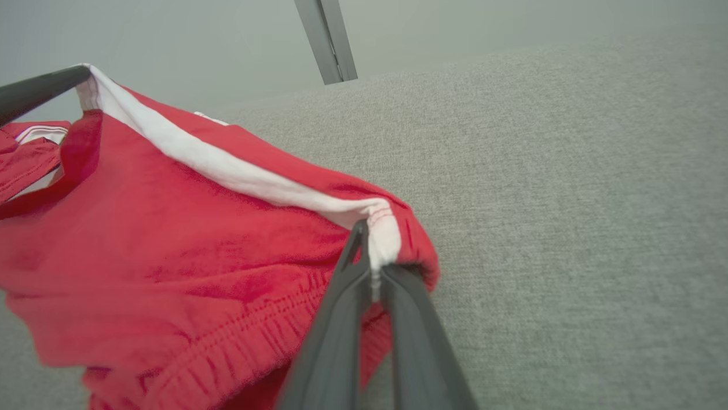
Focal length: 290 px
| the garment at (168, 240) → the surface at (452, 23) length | 57 cm |
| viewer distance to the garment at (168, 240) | 15 cm |
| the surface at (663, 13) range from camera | 46 cm |
